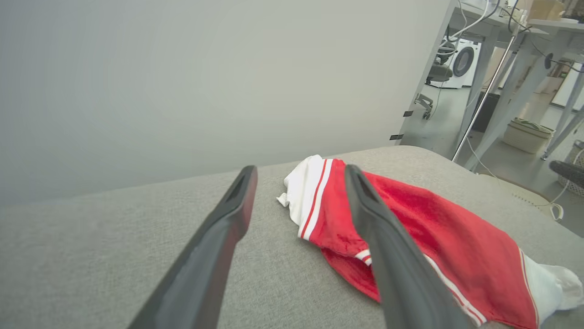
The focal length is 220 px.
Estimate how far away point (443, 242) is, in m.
0.236
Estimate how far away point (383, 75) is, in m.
0.666
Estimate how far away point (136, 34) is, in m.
0.408
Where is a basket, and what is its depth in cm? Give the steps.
Pixel: (527, 134)
Endpoints: (522, 151), (532, 122)
Apparent span = √((532 - 522)² + (151 - 122)²) = 31 px
Physical span ≈ 29.1 cm
Depth = focal length × physical span / apparent span = 220 × 29.1 / 31 = 206.5 cm
